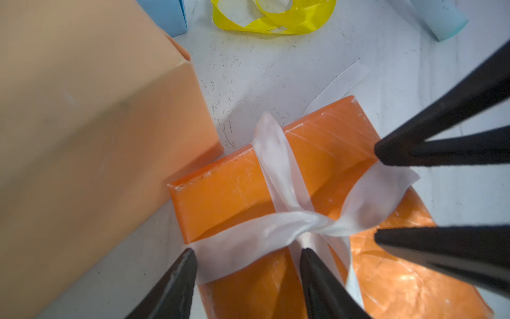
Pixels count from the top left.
If the end effector travels 9 centimeters straight along where it's pointed, does it stop short of the yellow ribbon at [309, 13]? Write 1 for yes and 0 for no. -> 1
Moving forward 4 centimeters along where it's aimed, does the hand stay short of the orange box at [220, 196]? Write 1 for yes and 0 for no. -> 0
is the yellow ribbon at [309, 13] more right than the gripper fingers
Write 1 for yes and 0 for no. -> 1
Tell me the gap between the fingertips and the white ribbon at [296, 227]. Use centimetres. -> 3.0 centimeters
Is my end effector aligned on the orange box at [220, 196] inside 1.5 centimeters? Write 1 for yes and 0 for no. -> 0
